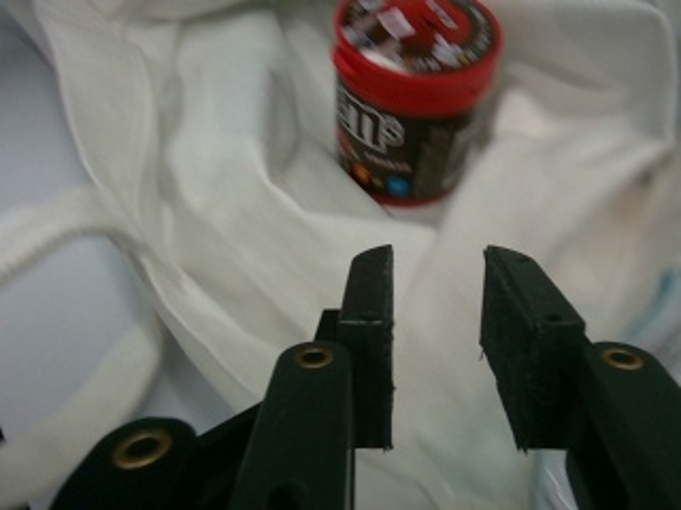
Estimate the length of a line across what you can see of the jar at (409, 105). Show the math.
True size ~ 5.7 cm
Endpoints: (337, 105), (482, 105)
Size in pixels = 482 - 337 = 145 px
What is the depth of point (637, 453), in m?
0.05
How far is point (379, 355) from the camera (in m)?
0.07
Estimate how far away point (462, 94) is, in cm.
16.5
